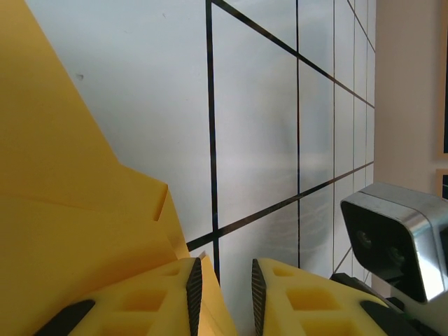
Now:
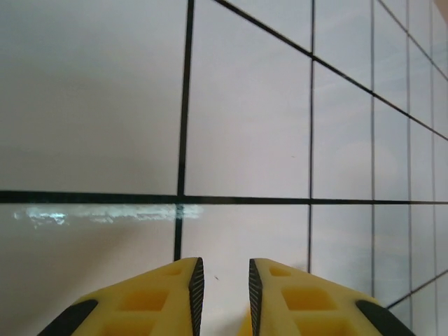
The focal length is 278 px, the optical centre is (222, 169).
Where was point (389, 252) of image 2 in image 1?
[315, 127]
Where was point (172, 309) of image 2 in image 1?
on the gripper
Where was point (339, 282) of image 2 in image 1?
[259, 141]
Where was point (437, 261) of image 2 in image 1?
[354, 154]
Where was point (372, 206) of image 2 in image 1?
[297, 61]
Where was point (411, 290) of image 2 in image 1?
[334, 176]
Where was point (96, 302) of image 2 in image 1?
on the gripper
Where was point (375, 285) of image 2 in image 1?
[301, 160]
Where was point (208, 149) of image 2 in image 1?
out of view
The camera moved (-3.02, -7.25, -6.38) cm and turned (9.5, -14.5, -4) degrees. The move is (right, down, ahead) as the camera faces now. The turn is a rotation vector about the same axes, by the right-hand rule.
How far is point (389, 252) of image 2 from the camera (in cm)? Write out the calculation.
Same point in image 1: (315, 127)
Lens distortion: small
Corrected for the turn = (315, 127) rotated by (-9.5, 14.5, 4) degrees = (403, 181)
Disparity in y = 181 - 252 = -71 px
Pixels from centre = 181 - 169 = 12 px
Depth = (focal length * move down - pixels from centre * move ahead) / disparity = (278 * (-7.25) - 12 * (-6.38)) / (-71) = (-2015.5 - (-76.56)) / (-71) = -1938.94 / (-71) = 27.3 cm
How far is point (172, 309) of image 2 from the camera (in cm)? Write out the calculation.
Same point in image 1: it moves with the camera, so can't triangulate
Estimated depth ≈ 6.1 cm
